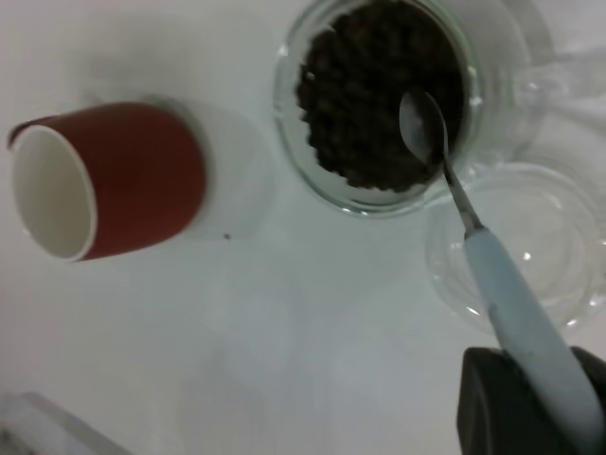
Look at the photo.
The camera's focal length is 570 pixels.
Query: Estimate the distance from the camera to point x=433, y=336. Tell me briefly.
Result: Approximately 0.320 m.
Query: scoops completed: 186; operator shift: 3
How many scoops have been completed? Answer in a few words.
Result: 186 scoops
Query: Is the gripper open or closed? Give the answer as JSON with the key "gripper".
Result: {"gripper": "closed"}
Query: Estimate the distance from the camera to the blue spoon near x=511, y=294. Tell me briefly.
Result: 0.122 m from the camera.
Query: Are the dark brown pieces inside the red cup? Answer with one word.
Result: No
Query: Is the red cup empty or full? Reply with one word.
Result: Empty
